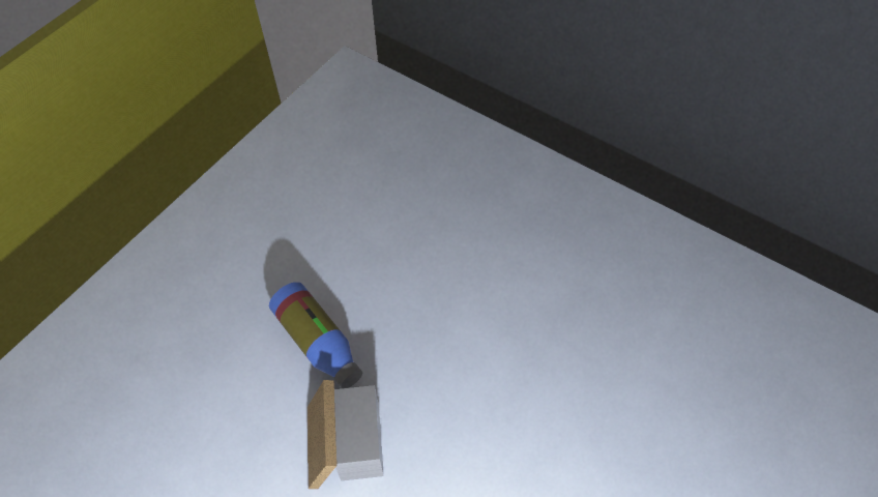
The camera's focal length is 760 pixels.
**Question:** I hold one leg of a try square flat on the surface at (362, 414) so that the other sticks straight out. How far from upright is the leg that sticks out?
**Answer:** 0 degrees.

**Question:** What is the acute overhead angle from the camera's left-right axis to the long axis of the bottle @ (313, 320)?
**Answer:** 52 degrees.

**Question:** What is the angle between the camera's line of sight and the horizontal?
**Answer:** 57 degrees.

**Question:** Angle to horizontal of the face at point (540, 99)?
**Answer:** 90 degrees.

